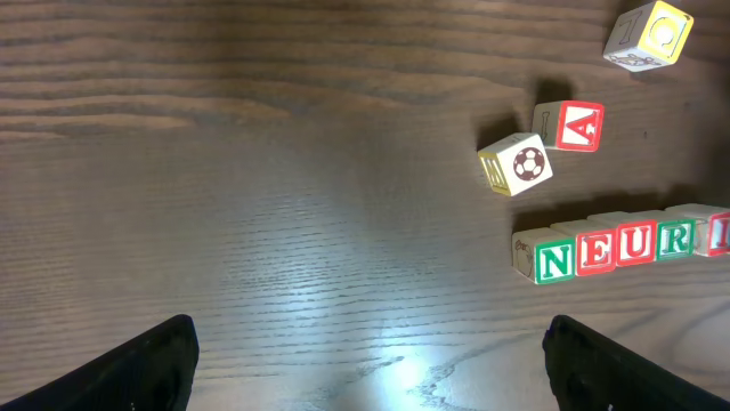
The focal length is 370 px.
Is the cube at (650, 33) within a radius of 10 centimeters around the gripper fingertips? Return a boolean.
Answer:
False
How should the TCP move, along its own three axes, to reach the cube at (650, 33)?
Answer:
Right 17.6 centimeters, up 6.8 centimeters, forward 18.0 centimeters
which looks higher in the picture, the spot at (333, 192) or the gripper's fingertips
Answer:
The spot at (333, 192)
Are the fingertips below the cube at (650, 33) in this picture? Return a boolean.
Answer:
True
